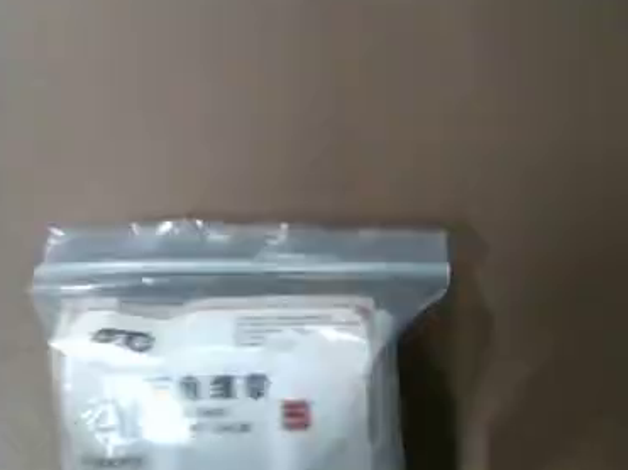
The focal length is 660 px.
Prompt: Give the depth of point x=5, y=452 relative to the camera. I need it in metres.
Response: 0.152 m.

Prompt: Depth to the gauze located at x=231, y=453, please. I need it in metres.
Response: 0.127 m.

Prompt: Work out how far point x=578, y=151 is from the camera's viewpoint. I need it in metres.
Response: 0.153 m.

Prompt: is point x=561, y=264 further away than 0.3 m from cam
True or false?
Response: False.

